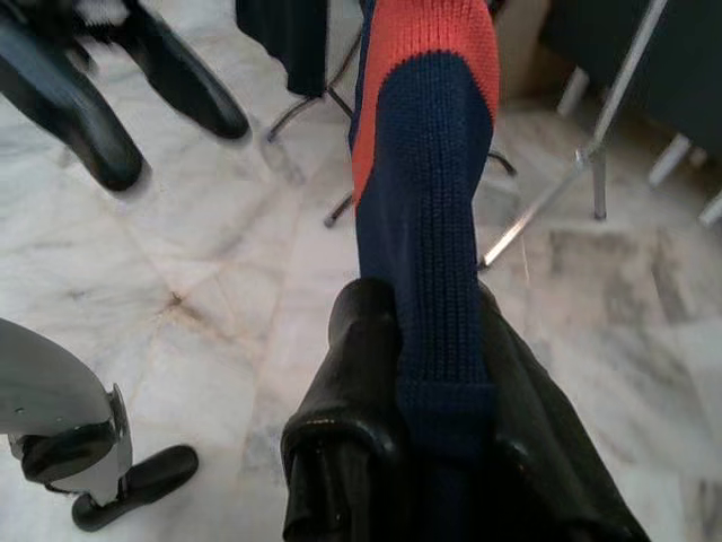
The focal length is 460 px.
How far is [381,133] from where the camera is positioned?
0.073m

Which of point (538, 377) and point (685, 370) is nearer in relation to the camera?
point (538, 377)

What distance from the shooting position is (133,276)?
1.012 meters

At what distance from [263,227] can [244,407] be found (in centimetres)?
47.5

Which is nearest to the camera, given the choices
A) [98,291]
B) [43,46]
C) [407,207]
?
[407,207]

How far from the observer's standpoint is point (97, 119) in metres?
0.167

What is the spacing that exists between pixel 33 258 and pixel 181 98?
1.014 metres

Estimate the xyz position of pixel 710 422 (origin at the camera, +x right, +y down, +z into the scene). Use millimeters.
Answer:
(704, 314, 914)

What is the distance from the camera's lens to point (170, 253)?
1067 mm

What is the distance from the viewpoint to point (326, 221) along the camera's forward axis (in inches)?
46.19

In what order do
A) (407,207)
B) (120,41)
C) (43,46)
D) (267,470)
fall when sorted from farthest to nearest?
1. (267,470)
2. (120,41)
3. (43,46)
4. (407,207)

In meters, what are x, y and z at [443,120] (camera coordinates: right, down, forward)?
(0.012, -0.021, 0.066)

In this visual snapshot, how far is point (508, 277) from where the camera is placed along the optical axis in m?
1.097

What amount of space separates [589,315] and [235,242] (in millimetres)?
863

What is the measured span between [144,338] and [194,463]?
289 mm

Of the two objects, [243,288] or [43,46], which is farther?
[243,288]

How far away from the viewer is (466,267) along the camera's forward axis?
0.201 ft

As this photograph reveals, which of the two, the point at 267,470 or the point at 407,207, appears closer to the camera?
the point at 407,207

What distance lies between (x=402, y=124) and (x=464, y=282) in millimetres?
25

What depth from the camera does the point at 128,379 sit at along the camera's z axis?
0.859m

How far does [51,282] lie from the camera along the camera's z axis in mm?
973

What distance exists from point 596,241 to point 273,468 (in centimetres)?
97.7

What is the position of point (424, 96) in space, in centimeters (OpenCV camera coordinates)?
(0.9, -2.5, 6.7)
